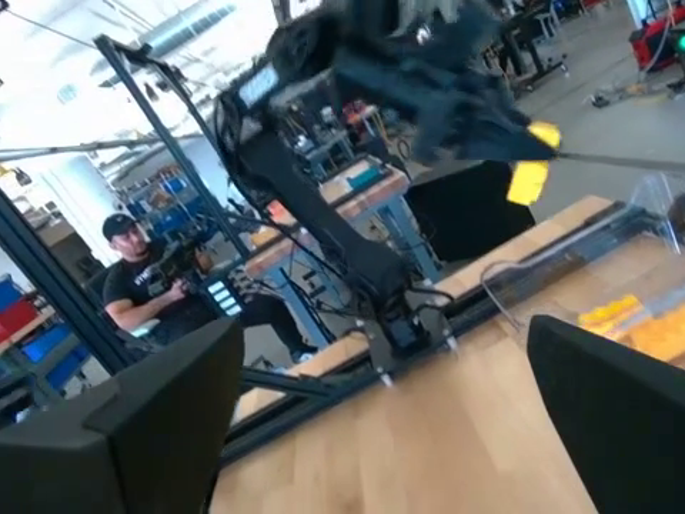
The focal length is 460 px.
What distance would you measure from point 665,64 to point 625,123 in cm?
98.4

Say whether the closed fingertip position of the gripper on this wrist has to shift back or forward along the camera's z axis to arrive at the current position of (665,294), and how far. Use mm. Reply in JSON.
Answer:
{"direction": "forward", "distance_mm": 261}

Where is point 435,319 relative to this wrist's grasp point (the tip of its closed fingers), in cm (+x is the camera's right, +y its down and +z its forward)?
(12.3, 7.2, 55.5)

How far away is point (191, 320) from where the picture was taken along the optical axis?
77.68 inches

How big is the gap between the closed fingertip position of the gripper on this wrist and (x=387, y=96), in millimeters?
359

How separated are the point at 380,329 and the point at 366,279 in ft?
0.42

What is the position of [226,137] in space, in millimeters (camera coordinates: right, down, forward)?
(-164, -169, 650)

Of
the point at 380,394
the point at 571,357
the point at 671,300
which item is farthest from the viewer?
the point at 380,394

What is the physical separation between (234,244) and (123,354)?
1.42 meters

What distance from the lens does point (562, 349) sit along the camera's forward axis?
0.09 m

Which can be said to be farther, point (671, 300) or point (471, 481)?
point (471, 481)

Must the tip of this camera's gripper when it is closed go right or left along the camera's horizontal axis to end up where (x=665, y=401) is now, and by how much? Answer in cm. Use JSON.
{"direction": "right", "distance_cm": 3.5}

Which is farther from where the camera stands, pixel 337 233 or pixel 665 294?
pixel 337 233

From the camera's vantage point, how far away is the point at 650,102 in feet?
10.96

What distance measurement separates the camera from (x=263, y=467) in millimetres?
628

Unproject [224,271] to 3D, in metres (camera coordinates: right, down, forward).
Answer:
(-0.502, 0.064, 1.972)

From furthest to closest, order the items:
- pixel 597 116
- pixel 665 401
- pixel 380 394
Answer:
1. pixel 597 116
2. pixel 380 394
3. pixel 665 401

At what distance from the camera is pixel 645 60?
12.244ft

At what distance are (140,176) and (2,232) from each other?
4329 millimetres

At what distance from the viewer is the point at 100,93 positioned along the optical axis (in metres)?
4.32

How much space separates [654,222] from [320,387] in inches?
19.56

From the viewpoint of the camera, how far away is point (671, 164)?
2364 millimetres

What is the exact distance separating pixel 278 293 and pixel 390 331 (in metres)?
1.39

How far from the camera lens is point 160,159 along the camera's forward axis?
458.5cm

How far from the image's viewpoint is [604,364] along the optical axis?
0.08 metres

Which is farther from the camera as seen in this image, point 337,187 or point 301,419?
point 337,187

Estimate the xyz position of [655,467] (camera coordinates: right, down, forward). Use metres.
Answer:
(0.048, 0.032, 0.068)
